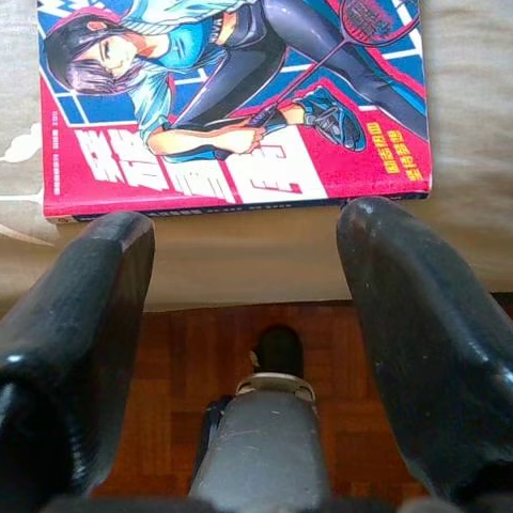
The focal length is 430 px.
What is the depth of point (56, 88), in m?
0.242
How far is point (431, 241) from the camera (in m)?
0.071
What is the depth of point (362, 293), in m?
0.089
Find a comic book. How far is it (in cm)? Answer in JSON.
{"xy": [186, 107], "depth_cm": 23.4}
